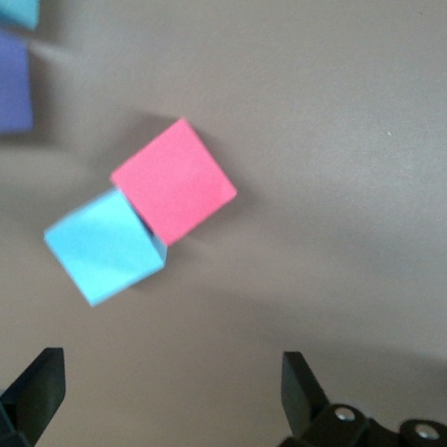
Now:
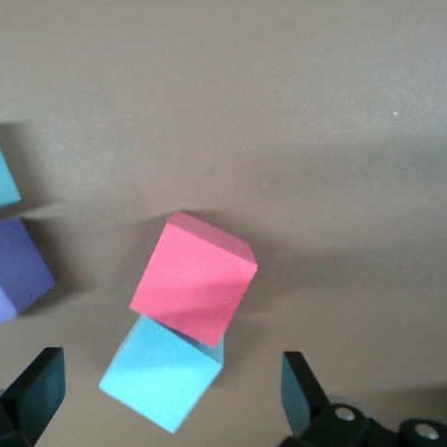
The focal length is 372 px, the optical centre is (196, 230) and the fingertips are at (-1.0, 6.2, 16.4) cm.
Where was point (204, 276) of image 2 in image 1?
[190, 180]
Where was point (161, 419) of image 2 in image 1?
[87, 288]
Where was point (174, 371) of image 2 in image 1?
[119, 250]
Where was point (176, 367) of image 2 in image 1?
[123, 247]
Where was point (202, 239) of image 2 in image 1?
[204, 148]
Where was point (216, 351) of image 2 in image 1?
[164, 249]
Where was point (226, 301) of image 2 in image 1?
[197, 210]
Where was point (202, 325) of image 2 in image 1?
[166, 220]
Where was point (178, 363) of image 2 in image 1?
[126, 245]
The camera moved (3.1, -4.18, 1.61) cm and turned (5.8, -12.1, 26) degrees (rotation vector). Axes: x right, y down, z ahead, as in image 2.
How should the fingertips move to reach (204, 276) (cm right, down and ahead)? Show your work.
In image 1: (190, 180)
Lens distortion: small
Without the rotation = (190, 180) rotated by (-5.8, 12.1, -26) degrees = (253, 206)
Shift in y = 206 - 276 = -70 px
Pixels from centre = 206 - 230 = -24 px
Depth = (focal length * move down - pixels from centre * move ahead) / shift = (372 * (-4.18) - (-24) * 1.61) / (-70) = (-1554.96 - (-38.64)) / (-70) = -1516.32 / (-70) = 21.7 cm
Right of the camera = (x - centre x) * depth / focal length = (204 - 196) * 21.7 / 372 = 0.5 cm
Down from the camera = (y - centre y) * depth / focal length = (276 - 230) * 21.7 / 372 = 2.7 cm
From the fingertips = (right, down, depth) - fingertips = (0.5, 2.7, 21.7) - (-1.0, 6.2, 16.4) = (1.5, -3.5, 5.3) cm
Is that point where the fingertips would close? no
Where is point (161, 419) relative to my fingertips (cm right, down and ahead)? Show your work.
In image 1: (87, 288)
Lens distortion: small
Without the rotation = (87, 288) rotated by (-5.8, 12.1, -26) degrees = (208, 349)
Shift in y = 349 - 419 = -70 px
Pixels from centre = 349 - 230 = 119 px
Depth = (focal length * move down - pixels from centre * move ahead) / shift = (372 * (-4.18) - 119 * 1.61) / (-70) = (-1554.96 - 191.59) / (-70) = -1746.55 / (-70) = 25.0 cm
Right of the camera ≈ -2.4 cm
Down from the camera ≈ 12.9 cm
From the fingertips = (right, down, depth) - fingertips = (-2.4, 12.9, 25.0) - (-1.0, 6.2, 16.4) = (-1.4, 6.7, 8.6) cm
Is that point where the fingertips would close? no
